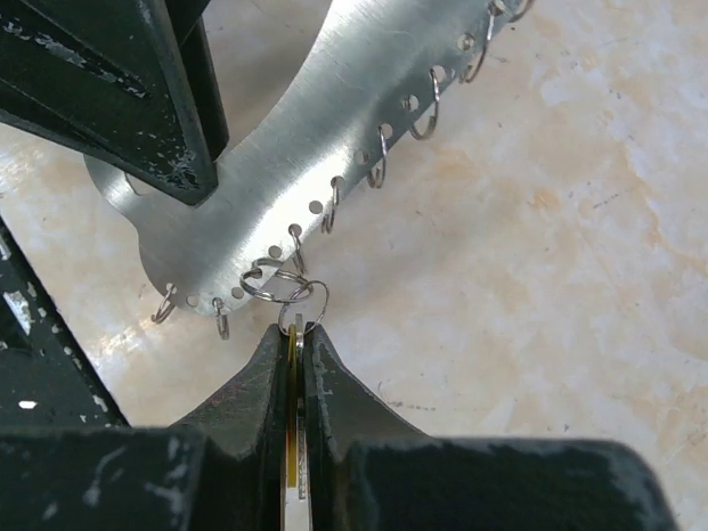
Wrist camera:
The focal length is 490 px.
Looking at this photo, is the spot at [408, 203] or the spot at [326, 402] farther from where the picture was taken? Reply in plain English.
Comparing the spot at [326, 402] and the spot at [408, 203], the more distant object is the spot at [408, 203].
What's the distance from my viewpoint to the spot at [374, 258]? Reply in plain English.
In camera coordinates, the spot at [374, 258] has a depth of 219 mm.
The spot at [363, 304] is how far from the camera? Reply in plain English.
Relative to the camera, the spot at [363, 304] sits at a depth of 215 mm.
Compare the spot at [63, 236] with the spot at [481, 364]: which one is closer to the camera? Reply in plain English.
Of the spot at [63, 236] and the spot at [481, 364], the camera is closer to the spot at [63, 236].
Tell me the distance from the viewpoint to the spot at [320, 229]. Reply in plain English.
Measured from the camera, the spot at [320, 229] is 213 mm away.
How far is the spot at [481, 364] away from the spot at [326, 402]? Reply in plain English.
The actual distance between the spot at [481, 364] and the spot at [326, 402] is close to 153 mm.
